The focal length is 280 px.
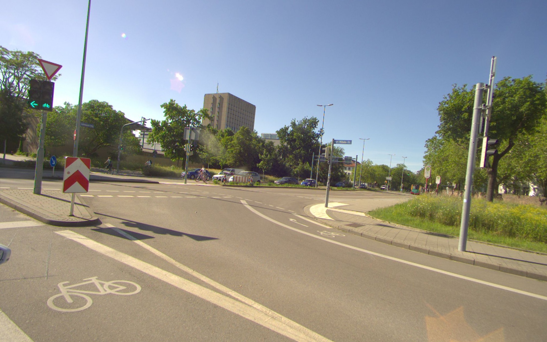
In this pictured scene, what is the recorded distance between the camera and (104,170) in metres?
34.1

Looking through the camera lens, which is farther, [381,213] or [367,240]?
[381,213]

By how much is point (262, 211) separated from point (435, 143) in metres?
60.7

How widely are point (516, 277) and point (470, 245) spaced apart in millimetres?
2679

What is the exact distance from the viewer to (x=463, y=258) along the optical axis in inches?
288

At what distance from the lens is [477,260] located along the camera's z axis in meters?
7.20

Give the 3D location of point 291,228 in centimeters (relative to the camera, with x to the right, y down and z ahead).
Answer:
(53, 153, 894)

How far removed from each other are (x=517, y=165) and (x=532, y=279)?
36.8 m

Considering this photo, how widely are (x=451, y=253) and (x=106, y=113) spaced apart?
3874 cm

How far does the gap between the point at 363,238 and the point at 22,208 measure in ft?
29.4

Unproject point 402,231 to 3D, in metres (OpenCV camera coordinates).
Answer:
(4.61, 1.84, 10.11)

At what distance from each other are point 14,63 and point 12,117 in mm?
28951

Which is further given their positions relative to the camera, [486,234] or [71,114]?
[71,114]

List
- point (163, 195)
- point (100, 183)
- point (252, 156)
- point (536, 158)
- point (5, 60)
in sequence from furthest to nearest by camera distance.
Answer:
1. point (252, 156)
2. point (5, 60)
3. point (536, 158)
4. point (100, 183)
5. point (163, 195)

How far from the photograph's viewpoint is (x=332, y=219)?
11817mm

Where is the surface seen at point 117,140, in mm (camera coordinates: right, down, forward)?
(-19388, -4516, 34698)

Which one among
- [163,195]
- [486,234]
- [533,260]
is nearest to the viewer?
[533,260]

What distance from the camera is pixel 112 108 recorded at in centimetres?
3859

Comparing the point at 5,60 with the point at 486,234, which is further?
the point at 5,60

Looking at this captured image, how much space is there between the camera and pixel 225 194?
16287 millimetres

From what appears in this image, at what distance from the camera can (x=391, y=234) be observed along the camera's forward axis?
31.2 ft

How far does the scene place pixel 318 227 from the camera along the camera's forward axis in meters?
9.86

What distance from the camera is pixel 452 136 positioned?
864 inches
